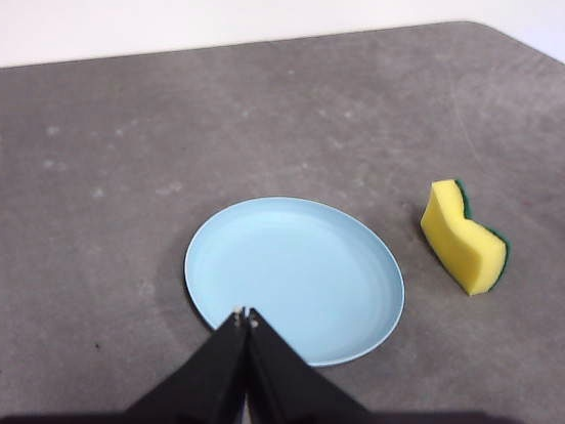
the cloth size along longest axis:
10.5 cm
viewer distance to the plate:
44.6 cm
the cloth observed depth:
43.6 cm
